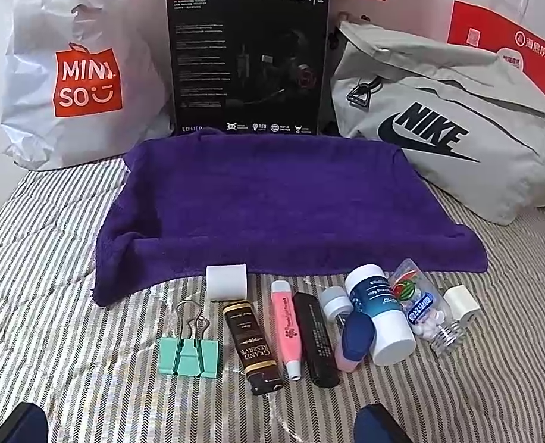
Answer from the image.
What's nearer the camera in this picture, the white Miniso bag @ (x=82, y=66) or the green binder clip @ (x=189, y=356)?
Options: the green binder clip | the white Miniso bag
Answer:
the green binder clip
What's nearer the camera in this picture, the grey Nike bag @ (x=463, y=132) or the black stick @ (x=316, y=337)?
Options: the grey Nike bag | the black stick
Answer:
the black stick
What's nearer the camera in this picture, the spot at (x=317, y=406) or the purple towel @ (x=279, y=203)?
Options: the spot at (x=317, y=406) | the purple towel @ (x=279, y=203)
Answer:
the spot at (x=317, y=406)
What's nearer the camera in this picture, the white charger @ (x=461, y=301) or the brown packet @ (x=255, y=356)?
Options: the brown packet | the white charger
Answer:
the brown packet
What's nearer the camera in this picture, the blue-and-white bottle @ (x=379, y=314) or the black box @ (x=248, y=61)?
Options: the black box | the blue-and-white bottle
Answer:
the blue-and-white bottle
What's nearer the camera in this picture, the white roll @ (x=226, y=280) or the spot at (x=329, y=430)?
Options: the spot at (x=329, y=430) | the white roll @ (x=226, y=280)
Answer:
the spot at (x=329, y=430)
